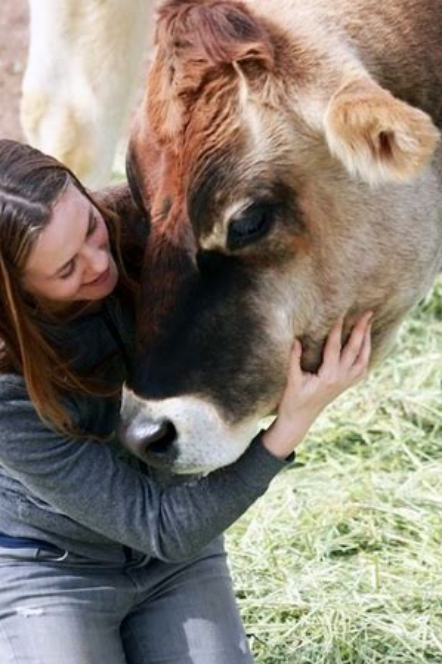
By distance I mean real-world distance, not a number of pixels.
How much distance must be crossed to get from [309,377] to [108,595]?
2.34 feet

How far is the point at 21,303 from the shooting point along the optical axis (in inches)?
133

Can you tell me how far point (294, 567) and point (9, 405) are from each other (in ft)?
4.17

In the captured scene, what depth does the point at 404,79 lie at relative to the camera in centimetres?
343

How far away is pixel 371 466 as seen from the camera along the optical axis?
16.8 ft

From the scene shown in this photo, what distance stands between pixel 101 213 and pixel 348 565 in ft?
4.68

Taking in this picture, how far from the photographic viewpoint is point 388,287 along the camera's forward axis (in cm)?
348

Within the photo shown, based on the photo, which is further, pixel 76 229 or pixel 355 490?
pixel 355 490

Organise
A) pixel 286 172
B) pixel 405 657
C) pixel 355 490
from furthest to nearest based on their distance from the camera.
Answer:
pixel 355 490 > pixel 405 657 > pixel 286 172

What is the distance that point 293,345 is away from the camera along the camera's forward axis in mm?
3394

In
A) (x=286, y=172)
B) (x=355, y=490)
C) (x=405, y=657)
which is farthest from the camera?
(x=355, y=490)

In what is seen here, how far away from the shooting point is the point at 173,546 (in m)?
3.45

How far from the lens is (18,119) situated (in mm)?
8538

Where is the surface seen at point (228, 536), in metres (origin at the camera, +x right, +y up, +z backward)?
(0.02, -0.59, -4.67)

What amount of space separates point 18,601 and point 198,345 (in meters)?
0.80

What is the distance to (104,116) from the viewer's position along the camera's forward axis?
555cm

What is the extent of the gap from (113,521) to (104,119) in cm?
239

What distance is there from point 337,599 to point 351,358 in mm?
1029

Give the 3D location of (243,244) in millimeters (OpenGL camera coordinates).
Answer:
(45, 176, -3259)

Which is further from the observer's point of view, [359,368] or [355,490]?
[355,490]

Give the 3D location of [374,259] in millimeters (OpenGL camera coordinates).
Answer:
(326, 154, -3423)

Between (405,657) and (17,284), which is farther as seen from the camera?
(405,657)

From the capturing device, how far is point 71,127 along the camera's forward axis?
5.56 metres
